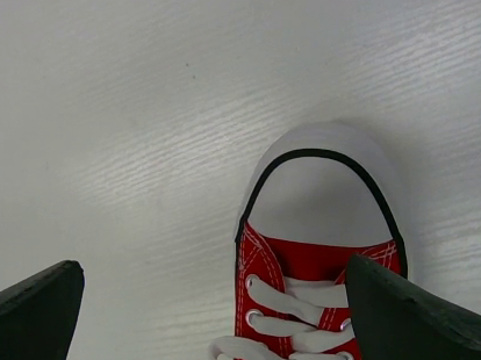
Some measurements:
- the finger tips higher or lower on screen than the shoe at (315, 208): lower
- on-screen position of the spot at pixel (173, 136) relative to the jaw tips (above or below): above
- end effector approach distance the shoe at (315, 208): 1.9 inches
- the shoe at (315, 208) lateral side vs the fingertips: right
